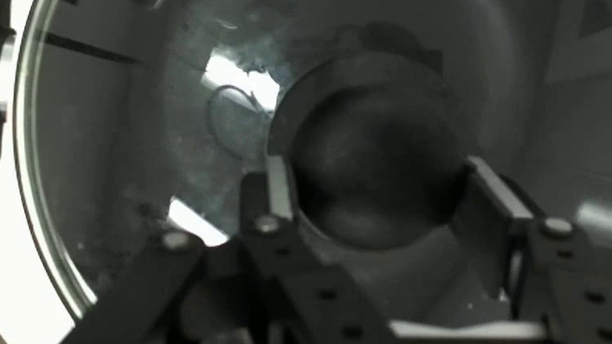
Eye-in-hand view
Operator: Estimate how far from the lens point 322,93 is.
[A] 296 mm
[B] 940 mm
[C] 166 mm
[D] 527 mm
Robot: C
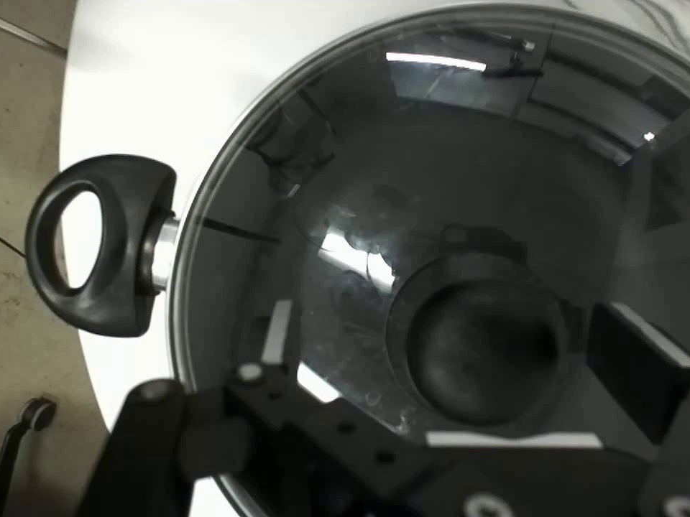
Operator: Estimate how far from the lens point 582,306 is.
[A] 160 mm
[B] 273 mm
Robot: B
